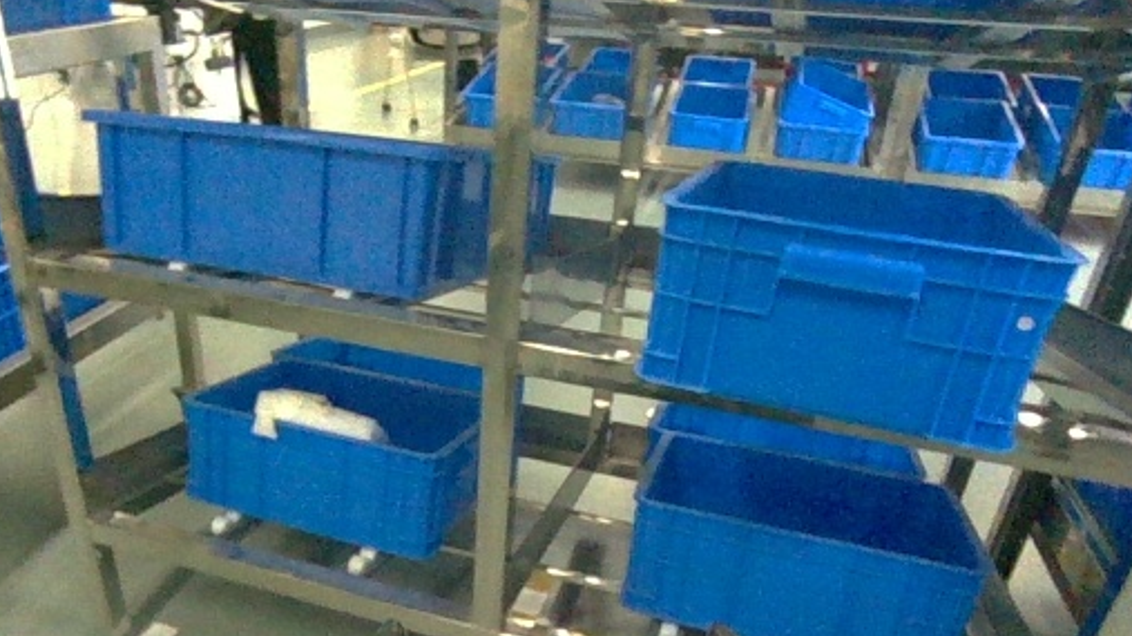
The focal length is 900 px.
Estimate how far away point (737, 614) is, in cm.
118.2
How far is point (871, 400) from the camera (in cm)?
76.7
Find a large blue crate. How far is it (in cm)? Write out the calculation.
Position in the image: (871, 302)
Edges: (661, 258), (1044, 333)
Apparent size = √((1044 - 661)² + (333 - 258)²) = 390 px
Actual size ≈ 30.9 cm
Depth = focal length × actual size / apparent size = 900 × 30.9 / 390 = 71.3 cm
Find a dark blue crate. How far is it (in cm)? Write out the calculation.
Position in the image: (847, 565)
Edges: (638, 514), (976, 596)
Apparent size = √((976 - 638)² + (596 - 514)²) = 348 px
Actual size ≈ 41.1 cm
Depth = focal length × actual size / apparent size = 900 × 41.1 / 348 = 106.3 cm
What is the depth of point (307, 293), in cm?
107.0
